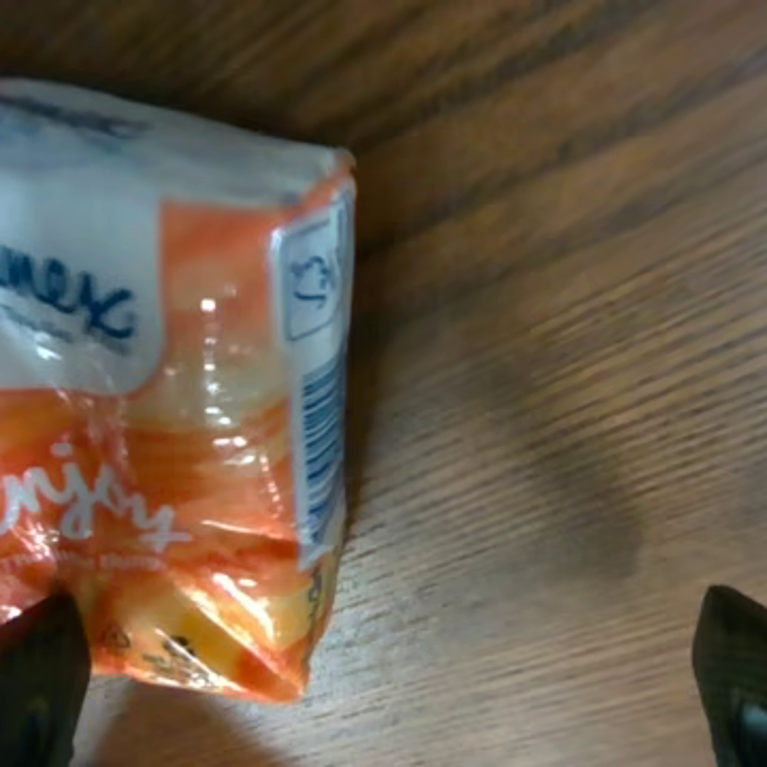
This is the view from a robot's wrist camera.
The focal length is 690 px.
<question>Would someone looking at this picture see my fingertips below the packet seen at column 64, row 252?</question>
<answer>yes</answer>
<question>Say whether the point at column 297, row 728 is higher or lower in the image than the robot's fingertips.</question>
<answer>lower</answer>
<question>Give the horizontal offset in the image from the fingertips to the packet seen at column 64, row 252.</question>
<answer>left: 3 cm</answer>
